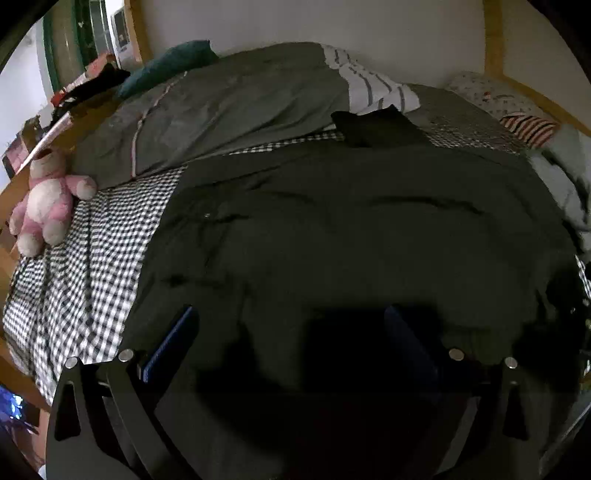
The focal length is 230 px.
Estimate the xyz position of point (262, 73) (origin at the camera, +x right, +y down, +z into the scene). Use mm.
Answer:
(-85, -455, 482)

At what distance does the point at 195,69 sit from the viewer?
1.910 feet

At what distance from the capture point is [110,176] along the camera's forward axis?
395mm

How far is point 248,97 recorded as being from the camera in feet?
1.271

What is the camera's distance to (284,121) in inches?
15.73

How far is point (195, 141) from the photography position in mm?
384

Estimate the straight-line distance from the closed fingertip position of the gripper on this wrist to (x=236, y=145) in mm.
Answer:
371

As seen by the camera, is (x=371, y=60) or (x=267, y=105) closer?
(x=267, y=105)

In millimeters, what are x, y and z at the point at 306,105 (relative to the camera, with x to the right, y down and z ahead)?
(26, -272, 390)

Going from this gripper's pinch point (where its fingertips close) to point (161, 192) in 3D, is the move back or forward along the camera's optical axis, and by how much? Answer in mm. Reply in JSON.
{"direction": "forward", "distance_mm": 217}

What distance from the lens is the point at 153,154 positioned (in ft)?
1.279

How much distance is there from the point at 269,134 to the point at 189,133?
0.163m

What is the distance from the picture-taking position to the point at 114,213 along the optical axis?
0.334 m

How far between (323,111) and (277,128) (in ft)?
0.322

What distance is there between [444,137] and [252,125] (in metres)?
0.423

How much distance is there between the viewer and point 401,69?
0.820 metres

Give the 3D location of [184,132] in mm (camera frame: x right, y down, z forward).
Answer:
(-222, -224, 384)

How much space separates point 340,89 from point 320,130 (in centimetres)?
11.1

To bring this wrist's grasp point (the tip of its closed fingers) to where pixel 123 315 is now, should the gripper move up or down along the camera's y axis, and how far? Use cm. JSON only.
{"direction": "down", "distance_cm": 5.2}

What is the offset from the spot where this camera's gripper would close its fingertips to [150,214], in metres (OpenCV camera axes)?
(-0.229, -0.081, 0.180)

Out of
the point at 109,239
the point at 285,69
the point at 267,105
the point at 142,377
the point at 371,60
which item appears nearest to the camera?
the point at 142,377

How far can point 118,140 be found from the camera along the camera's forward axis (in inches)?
15.29

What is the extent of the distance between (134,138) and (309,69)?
1.529ft

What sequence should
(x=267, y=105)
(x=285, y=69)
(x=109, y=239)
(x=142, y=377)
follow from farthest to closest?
(x=285, y=69)
(x=267, y=105)
(x=109, y=239)
(x=142, y=377)

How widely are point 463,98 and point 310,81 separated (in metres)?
0.865

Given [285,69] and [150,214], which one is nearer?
[150,214]

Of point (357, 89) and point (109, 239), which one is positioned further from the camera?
point (357, 89)
